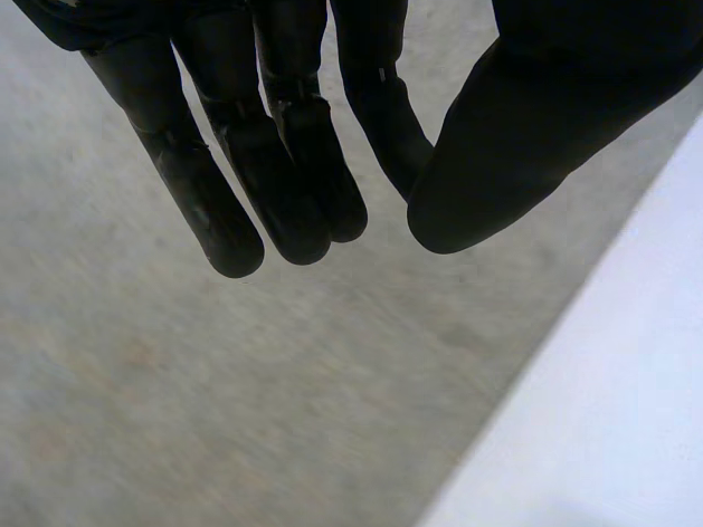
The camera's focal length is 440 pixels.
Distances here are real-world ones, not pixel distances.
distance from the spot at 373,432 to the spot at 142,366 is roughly 300 mm
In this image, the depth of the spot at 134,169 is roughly 573 mm.
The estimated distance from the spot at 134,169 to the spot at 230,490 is 424 mm.
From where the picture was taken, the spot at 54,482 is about 496 mm away.
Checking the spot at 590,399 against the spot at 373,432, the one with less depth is the spot at 590,399.
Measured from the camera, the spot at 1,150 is 550 mm away.
